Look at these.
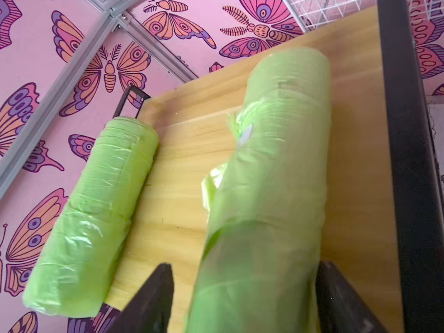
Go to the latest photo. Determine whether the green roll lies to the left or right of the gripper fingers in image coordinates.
Left.
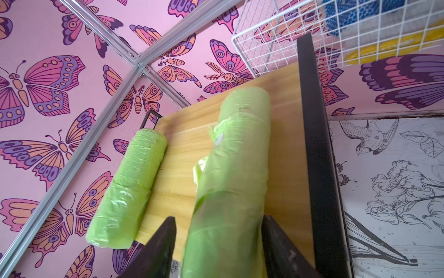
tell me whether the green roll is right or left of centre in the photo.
Left.
